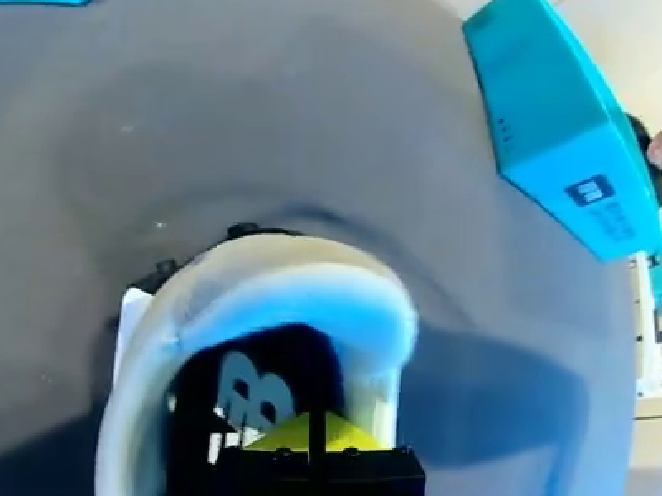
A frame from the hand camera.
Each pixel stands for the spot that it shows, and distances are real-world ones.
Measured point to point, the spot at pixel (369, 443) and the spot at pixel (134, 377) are 6 centimeters apart.
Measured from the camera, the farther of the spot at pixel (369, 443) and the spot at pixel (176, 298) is the spot at pixel (369, 443).
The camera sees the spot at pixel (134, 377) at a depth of 6 centimeters.
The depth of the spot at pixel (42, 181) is 13 centimeters.
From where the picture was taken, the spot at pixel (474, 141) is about 33 centimeters away.
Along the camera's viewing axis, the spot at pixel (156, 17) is 19 centimeters out.
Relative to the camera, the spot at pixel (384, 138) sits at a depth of 26 centimeters.
